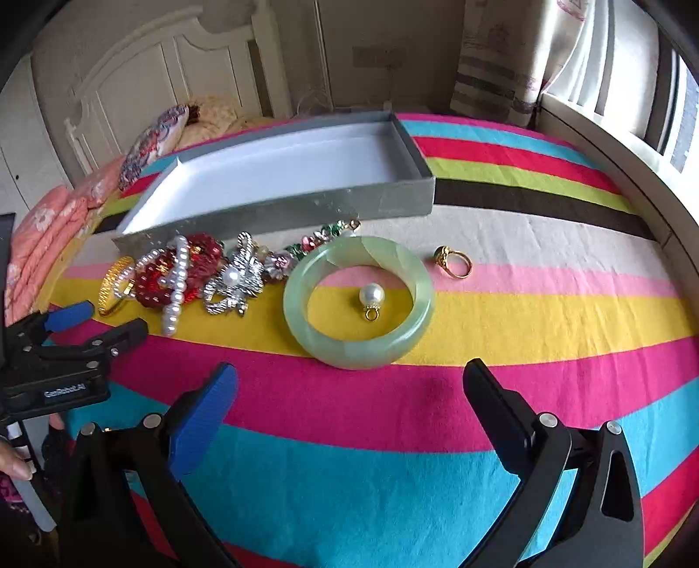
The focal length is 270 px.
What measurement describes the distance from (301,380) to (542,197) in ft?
0.860

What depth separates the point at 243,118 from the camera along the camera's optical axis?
0.855 meters

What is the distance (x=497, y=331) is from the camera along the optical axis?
0.132 meters

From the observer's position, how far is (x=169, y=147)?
62.4cm

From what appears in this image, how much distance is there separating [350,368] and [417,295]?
0.048 meters

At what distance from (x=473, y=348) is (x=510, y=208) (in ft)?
0.458

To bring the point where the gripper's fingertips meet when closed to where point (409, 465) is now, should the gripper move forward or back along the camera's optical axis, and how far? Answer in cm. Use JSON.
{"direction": "back", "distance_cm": 3.1}

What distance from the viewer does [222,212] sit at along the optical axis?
174 mm

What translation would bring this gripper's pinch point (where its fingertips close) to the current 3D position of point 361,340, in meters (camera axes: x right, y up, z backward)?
(0.004, 0.010, -0.009)

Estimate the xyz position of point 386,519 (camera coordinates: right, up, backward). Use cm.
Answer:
(1.5, -9.9, -8.3)

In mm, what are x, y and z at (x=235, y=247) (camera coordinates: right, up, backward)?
(-78, 28, -169)

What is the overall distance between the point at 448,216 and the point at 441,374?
12.2 centimetres

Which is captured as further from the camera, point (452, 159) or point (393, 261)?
point (452, 159)

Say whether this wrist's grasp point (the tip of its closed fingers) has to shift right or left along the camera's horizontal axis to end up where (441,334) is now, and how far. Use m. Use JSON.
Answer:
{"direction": "right", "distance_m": 0.047}

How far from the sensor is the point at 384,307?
148 mm

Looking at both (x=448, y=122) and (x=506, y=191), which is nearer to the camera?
(x=506, y=191)

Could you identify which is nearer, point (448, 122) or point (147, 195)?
point (147, 195)

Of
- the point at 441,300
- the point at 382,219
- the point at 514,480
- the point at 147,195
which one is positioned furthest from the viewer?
the point at 147,195

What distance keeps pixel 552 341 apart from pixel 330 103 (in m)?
1.007

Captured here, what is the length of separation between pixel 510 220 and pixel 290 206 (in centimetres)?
17.0

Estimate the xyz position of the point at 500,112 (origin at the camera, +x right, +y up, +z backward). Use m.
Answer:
(0.395, 0.470, -0.521)

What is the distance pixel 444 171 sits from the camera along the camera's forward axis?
0.233m

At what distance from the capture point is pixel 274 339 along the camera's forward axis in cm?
14.3

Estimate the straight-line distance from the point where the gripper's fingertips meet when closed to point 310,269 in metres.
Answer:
0.057

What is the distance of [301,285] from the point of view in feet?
0.466

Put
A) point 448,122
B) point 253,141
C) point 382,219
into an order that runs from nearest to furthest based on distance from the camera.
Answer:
point 382,219, point 253,141, point 448,122

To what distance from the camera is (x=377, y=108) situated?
0.805 metres
